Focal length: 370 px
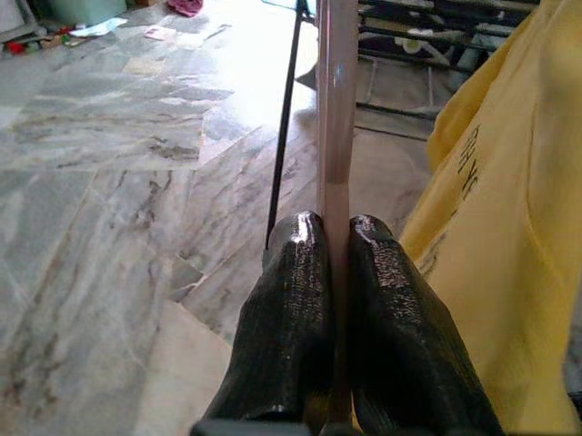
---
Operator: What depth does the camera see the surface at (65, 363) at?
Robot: 74.0 centimeters.
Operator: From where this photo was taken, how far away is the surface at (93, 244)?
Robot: 92.4 centimeters.
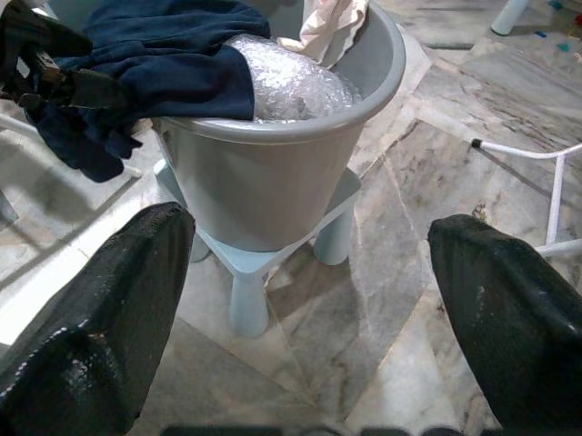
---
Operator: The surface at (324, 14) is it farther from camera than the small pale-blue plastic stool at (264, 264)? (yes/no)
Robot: No.
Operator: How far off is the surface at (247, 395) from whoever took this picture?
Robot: 72.3 centimeters.
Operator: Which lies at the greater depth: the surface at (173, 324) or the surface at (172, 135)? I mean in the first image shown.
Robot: The surface at (172, 135).
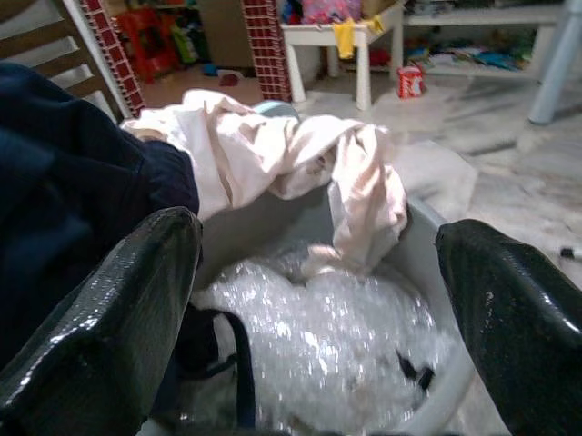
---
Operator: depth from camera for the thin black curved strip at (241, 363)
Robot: 24.7 centimeters.
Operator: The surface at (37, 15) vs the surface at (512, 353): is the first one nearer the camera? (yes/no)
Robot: No.
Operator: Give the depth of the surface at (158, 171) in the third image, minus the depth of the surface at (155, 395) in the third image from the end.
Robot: -47.8 centimeters.
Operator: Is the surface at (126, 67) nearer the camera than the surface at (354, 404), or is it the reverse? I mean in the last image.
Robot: The surface at (354, 404).
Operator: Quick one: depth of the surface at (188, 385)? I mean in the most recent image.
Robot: 26.2 centimeters.
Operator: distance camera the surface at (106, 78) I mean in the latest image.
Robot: 107.1 centimeters.
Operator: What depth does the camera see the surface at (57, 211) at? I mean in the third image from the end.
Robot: 98.7 centimeters.
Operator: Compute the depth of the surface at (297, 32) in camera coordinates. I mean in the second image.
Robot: 51.0 centimeters.
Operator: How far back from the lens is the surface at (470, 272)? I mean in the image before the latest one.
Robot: 8.0 centimeters.
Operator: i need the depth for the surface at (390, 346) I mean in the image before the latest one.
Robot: 78.9 centimeters.
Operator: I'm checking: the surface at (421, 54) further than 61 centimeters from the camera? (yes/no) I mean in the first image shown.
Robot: Yes.
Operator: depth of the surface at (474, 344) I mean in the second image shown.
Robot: 8.0 centimeters.
